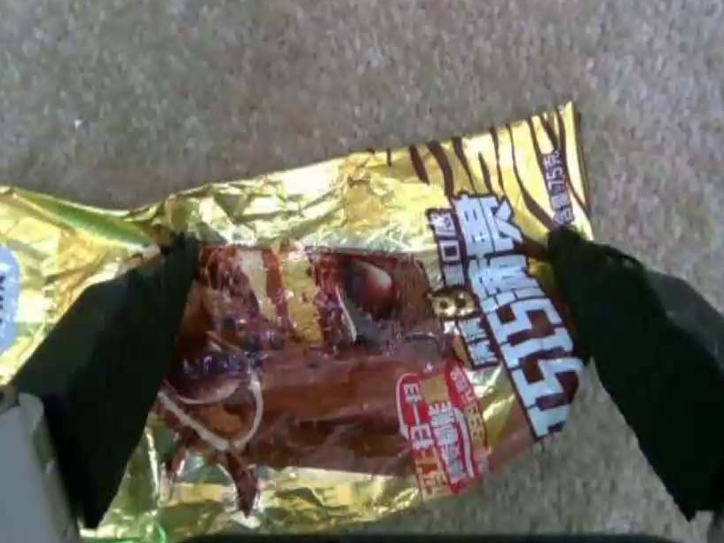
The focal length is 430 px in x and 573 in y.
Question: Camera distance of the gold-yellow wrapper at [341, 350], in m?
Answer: 0.109

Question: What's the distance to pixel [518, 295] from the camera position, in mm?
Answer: 118

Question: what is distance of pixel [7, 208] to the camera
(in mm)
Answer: 104

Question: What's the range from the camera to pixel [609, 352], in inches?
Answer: 4.0

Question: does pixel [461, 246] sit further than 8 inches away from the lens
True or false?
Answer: False.

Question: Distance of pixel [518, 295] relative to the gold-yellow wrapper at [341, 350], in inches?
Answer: 1.9

